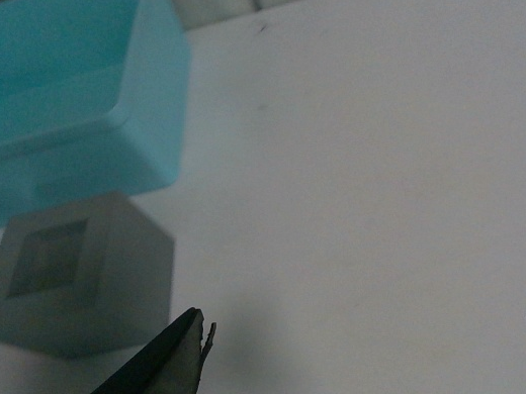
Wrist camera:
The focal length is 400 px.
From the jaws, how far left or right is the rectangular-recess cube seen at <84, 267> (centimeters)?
15.6 centimetres left.
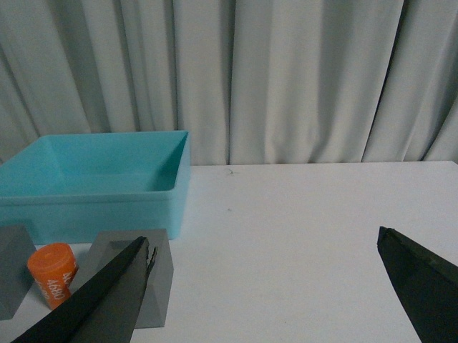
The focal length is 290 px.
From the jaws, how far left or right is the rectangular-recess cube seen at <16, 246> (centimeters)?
28.9 centimetres left.
